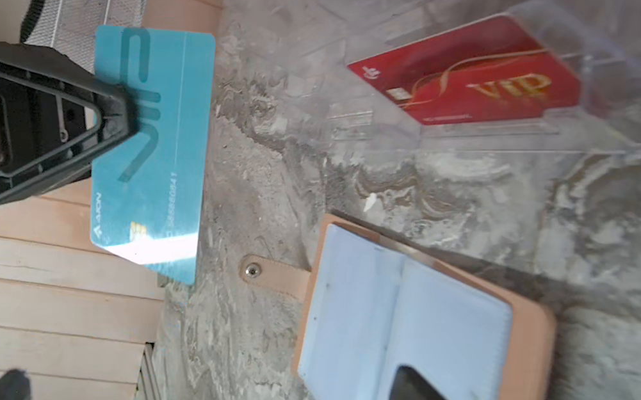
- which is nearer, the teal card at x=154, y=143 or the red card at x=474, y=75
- The teal card.
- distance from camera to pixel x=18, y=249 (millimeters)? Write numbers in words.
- Six hundred twenty-nine millimetres.
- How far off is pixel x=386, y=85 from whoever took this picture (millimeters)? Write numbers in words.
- Two hundred seventeen millimetres.
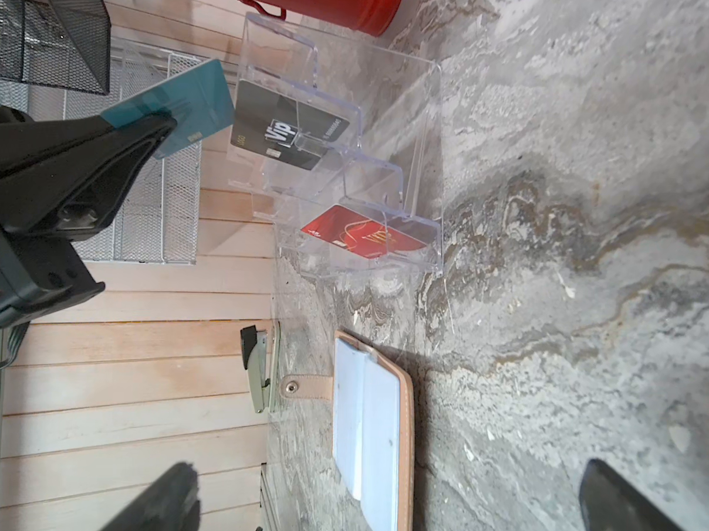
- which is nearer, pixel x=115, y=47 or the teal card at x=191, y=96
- The teal card at x=191, y=96.
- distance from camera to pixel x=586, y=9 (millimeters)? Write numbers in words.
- One hundred twenty-one millimetres.
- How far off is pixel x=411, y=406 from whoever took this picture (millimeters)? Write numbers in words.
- Two hundred one millimetres.
